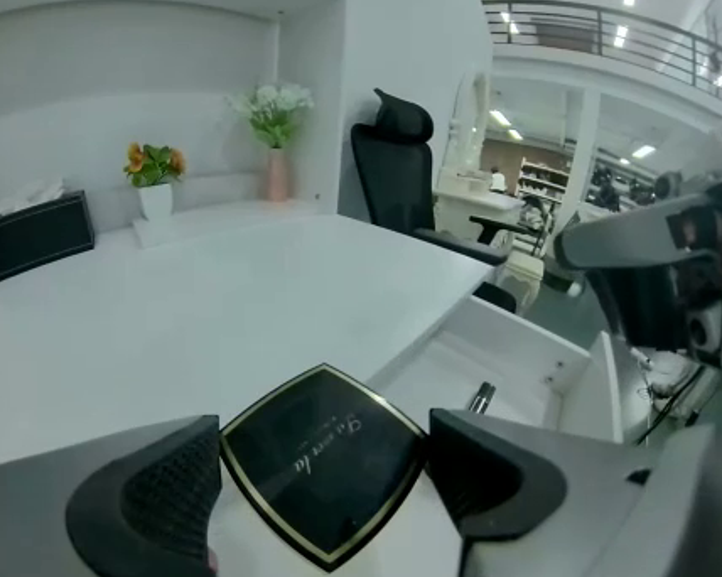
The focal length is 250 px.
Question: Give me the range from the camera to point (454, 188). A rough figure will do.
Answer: ~1.55 metres

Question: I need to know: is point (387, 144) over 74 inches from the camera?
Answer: nope

